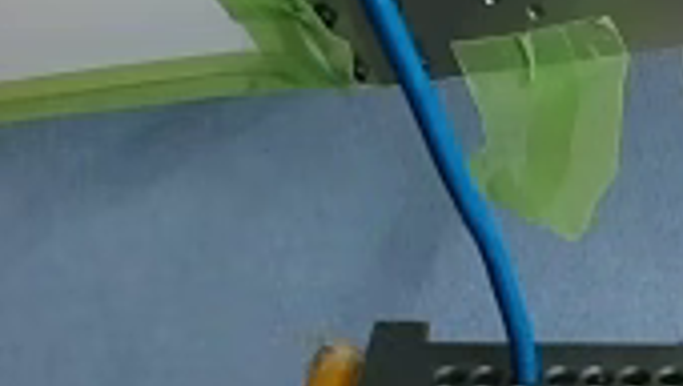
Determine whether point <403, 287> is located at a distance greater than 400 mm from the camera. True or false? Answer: True.
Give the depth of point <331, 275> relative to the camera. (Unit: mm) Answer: Approx. 703 mm.
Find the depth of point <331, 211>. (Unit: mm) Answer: Approx. 687 mm.
